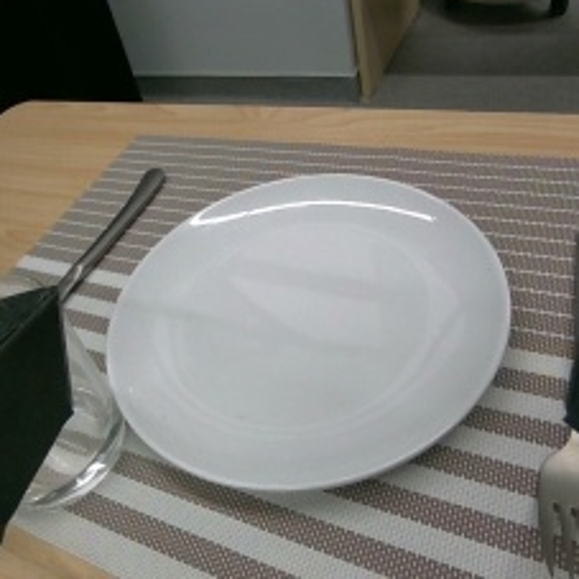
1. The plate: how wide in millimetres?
194
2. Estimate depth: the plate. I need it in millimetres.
284
